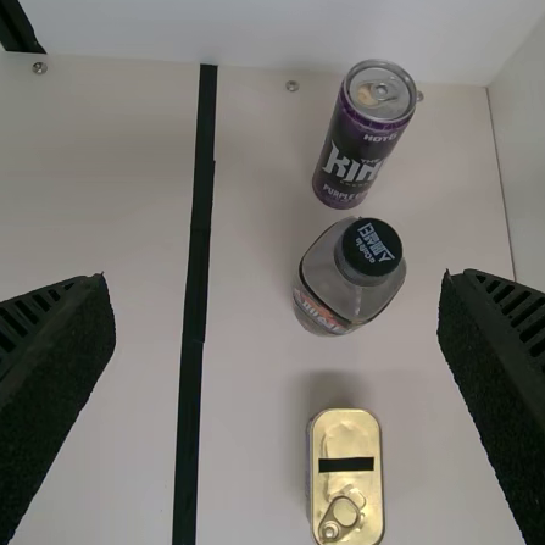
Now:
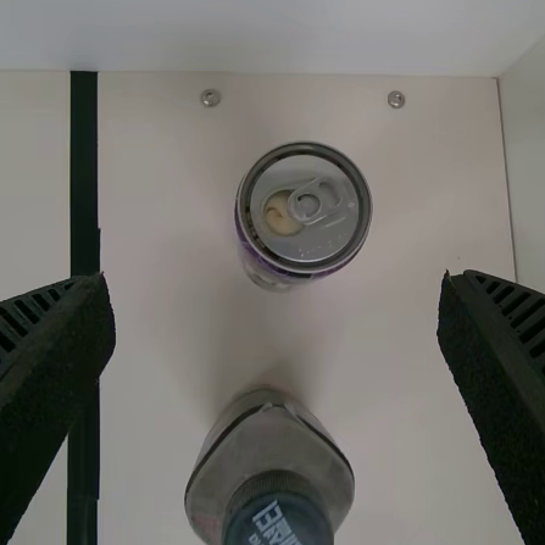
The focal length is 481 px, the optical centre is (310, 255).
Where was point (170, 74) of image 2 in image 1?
[266, 70]
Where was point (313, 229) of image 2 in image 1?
[385, 104]
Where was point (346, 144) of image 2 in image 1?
hidden
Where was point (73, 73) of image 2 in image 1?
[202, 66]
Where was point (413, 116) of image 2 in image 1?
[430, 107]
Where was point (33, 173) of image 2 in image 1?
[172, 123]
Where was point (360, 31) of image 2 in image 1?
[397, 41]
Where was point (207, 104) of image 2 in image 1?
[291, 90]
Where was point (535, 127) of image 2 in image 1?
[513, 109]
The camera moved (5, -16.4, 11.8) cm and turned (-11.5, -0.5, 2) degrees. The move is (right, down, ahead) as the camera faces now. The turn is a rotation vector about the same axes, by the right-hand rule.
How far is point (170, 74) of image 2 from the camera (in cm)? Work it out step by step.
Match in image 1: (266, 70)
Lens distortion: small
Without the rotation = (266, 70) rotated by (11.5, 0.5, -2) degrees = (257, -50)
Parallax in y = -50 - 74 = -124 px
Pixels from centre = -50 - 255 = -305 px
Depth = (focal length · move down - pixels from centre · move ahead) / parallax = (481 · (-16.4) - (-305) · 11.8) / (-124) = (-7888.4 - (-3599)) / (-124) = -4289.4 / (-124) = 34.6 cm
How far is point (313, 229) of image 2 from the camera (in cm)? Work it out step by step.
Match in image 1: (385, 104)
Lens distortion: small
Without the rotation = (385, 104) rotated by (11.5, 0.5, -2) degrees = (389, -14)
Parallax in y = -14 - 229 = -243 px
Pixels from centre = -14 - 255 = -269 px
Depth = (focal length · move down - pixels from centre · move ahead) / parallax = (481 · (-16.4) - (-269) · 11.8) / (-243) = (-7888.4 - (-3174.2)) / (-243) = -4714.2 / (-243) = 19.4 cm
